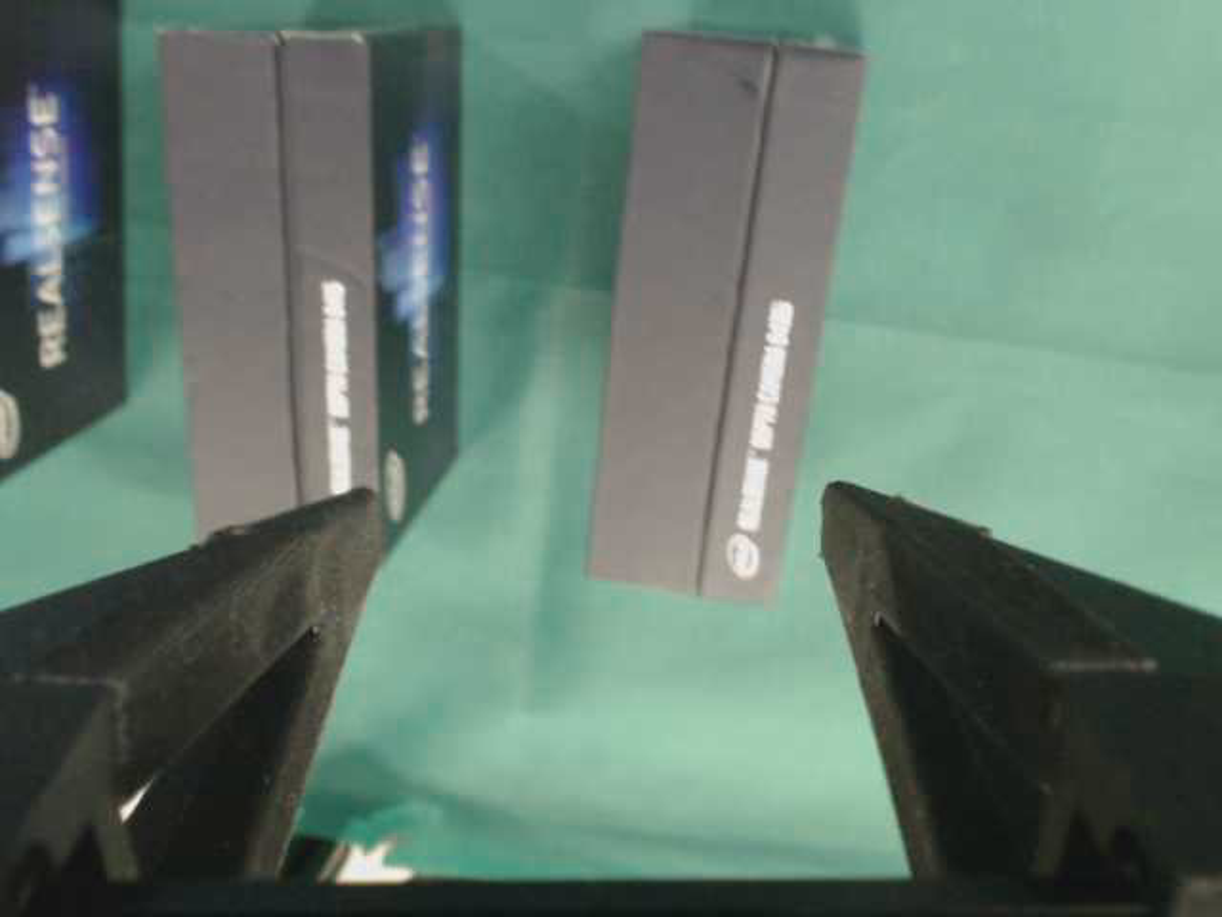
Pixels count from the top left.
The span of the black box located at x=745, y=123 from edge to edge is 5 centimeters.
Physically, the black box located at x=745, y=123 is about 14 centimeters in length.
